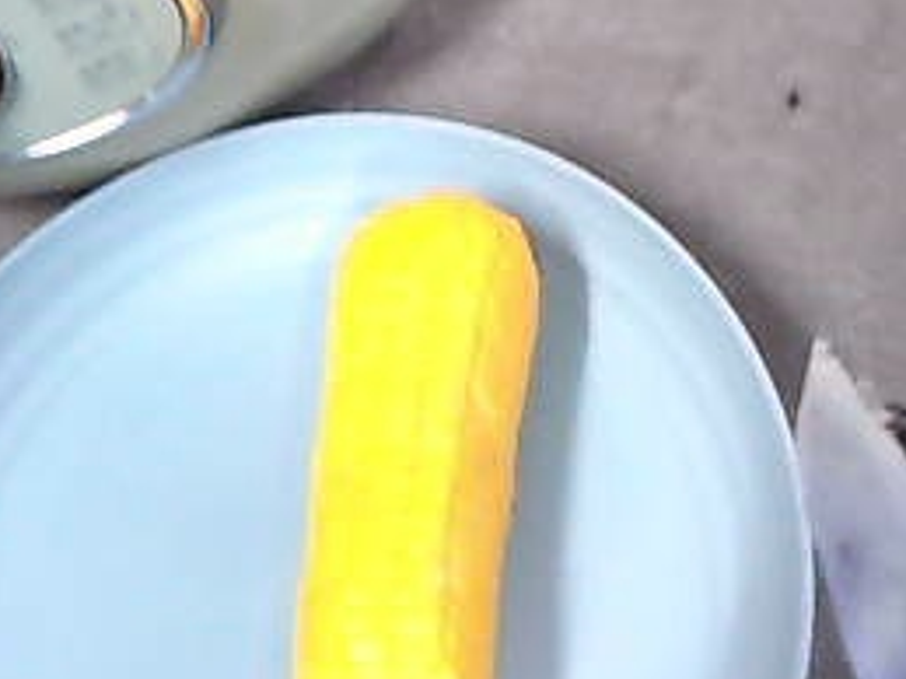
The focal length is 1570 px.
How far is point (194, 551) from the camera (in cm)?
33.0
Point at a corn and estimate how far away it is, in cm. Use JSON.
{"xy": [432, 323], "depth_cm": 30.0}
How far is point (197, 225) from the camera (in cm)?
36.4
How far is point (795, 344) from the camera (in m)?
0.315
